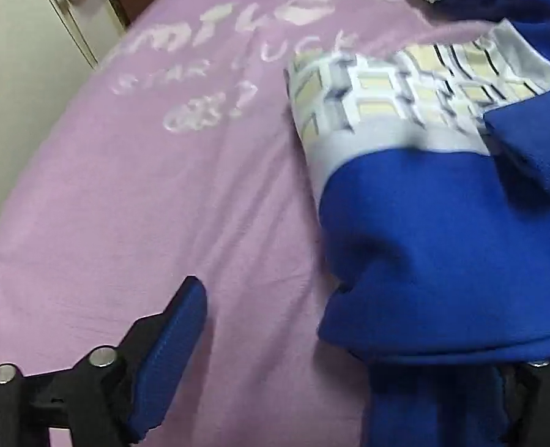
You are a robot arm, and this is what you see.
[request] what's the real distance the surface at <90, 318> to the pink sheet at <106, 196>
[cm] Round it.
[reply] 7
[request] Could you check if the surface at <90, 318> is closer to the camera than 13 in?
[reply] yes
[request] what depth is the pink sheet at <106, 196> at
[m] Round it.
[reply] 0.20
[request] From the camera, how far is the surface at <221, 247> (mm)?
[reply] 156
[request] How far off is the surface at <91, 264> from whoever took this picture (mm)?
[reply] 173
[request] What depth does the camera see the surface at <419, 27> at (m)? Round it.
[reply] 0.21
